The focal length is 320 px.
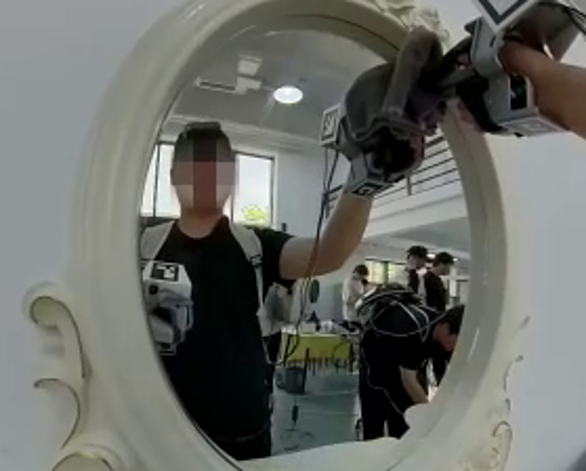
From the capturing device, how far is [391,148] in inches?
16.20

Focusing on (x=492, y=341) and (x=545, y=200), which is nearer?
(x=492, y=341)

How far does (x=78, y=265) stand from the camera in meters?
0.201

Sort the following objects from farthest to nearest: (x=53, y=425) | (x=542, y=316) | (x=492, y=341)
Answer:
(x=542, y=316) > (x=492, y=341) > (x=53, y=425)

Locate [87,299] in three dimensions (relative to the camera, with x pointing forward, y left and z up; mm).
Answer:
(198, 148, -40)

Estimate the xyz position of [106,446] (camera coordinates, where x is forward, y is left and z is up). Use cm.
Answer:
(18.3, 14.6, -15.7)

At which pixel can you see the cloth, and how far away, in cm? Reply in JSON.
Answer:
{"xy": [408, 74], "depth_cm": 38.8}

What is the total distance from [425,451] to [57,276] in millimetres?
447

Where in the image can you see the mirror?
(288, 297)

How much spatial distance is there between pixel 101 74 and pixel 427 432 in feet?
1.737

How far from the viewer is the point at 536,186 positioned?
19.07 inches

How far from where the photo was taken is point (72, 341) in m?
0.191

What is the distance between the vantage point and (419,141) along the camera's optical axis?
416 mm

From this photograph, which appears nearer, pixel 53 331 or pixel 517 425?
pixel 53 331

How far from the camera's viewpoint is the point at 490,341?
15.21 inches

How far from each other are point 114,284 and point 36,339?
2.95 inches

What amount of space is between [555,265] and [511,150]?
22.8cm

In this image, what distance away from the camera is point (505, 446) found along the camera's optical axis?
15.23 inches

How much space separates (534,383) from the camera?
43.9cm
